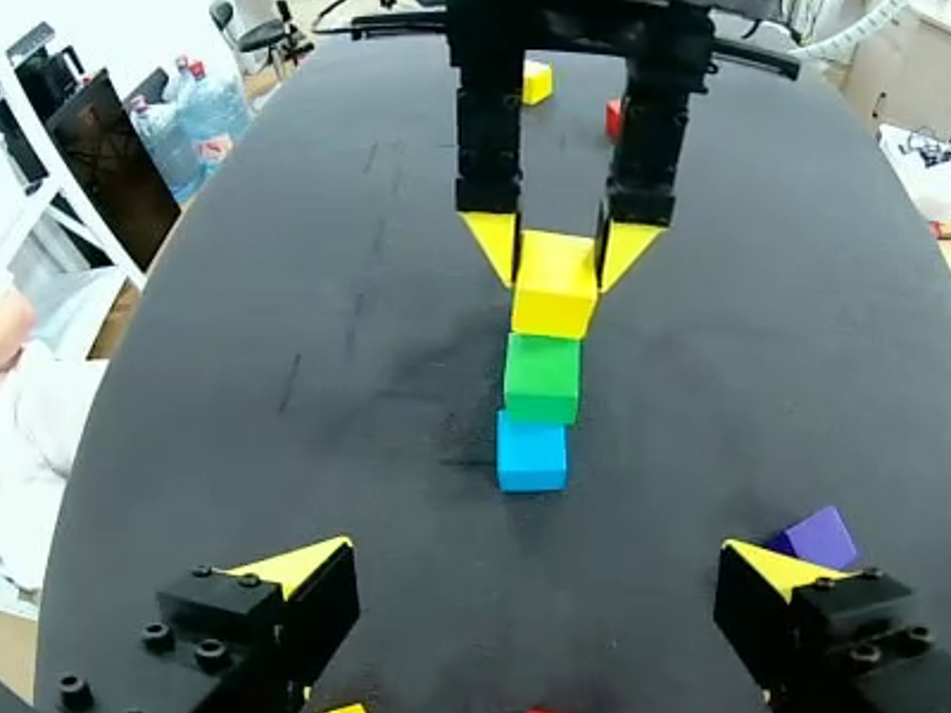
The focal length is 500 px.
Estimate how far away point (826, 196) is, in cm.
35.5
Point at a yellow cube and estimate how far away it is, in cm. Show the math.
Position in the image: (555, 276)
Opposite edges: (550, 336), (562, 235)
Size in pixels = sqrt((562 - 550)^2 + (336 - 235)^2) = 102 px
Real size: about 4.1 cm
Distance from the camera = focal length * real size / size in pixels = 500 * 4.1 / 102 = 20.1 cm
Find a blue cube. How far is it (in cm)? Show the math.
Position in the image: (528, 448)
Opposite edges: (498, 451), (564, 451)
Size in pixels = 564 - 498 = 66 px
Real size: about 2.9 cm
Distance from the camera = focal length * real size / size in pixels = 500 * 2.9 / 66 = 22.0 cm
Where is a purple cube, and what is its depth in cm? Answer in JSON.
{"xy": [821, 543], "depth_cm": 18.9}
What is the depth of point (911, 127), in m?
1.397
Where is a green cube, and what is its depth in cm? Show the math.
Position in the image: (540, 364)
Opposite edges: (538, 422), (546, 339)
Size in pixels = sqrt((546 - 538)^2 + (422 - 339)^2) = 83 px
Real size: about 3.5 cm
Distance from the camera = focal length * real size / size in pixels = 500 * 3.5 / 83 = 21.1 cm
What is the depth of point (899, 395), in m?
0.257
